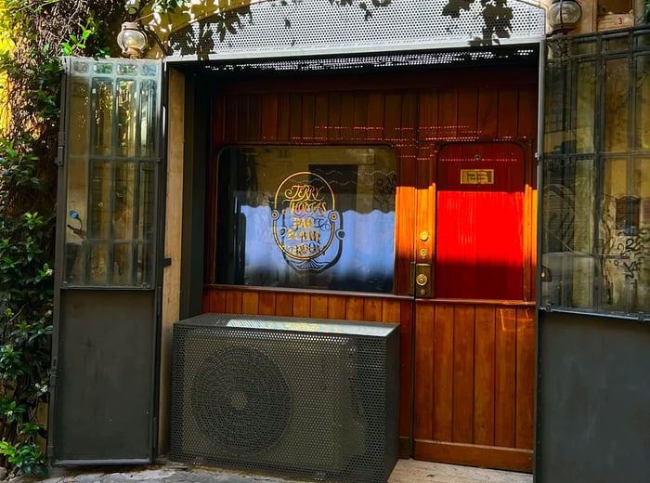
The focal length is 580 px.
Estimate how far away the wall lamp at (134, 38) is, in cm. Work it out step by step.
Edges: (133, 21), (133, 58)
Actual size ~ 22.9 cm
Size in pixels = 58 - 21 = 37 px
Distance from the camera = focal length * actual size / size in pixels = 580 * 22.9 / 37 = 359.0 cm
